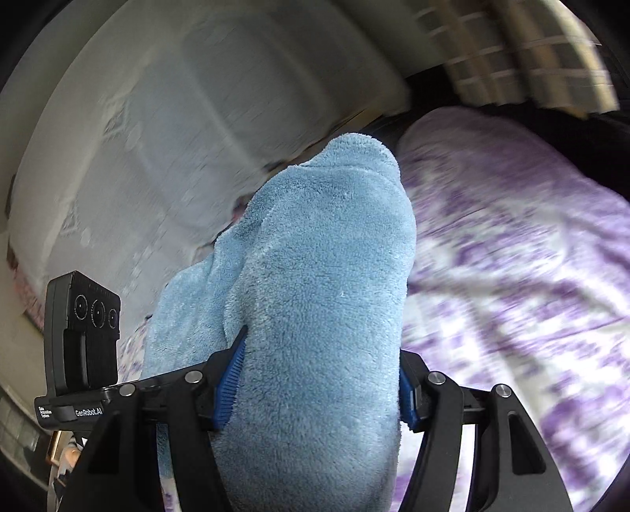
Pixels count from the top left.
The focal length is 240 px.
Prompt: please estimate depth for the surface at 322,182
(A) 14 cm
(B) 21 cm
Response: (A)

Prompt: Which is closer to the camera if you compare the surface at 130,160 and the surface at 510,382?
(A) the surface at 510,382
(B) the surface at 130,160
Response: (A)

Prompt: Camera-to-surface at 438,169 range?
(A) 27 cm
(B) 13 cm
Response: (A)

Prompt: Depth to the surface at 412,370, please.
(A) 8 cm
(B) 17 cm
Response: (A)

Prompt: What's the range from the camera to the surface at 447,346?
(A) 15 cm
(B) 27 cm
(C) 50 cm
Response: (A)

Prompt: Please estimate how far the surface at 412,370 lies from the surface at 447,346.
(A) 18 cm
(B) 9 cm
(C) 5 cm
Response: (B)

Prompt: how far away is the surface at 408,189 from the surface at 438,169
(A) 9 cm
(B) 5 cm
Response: (B)

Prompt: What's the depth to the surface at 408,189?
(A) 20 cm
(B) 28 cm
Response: (B)

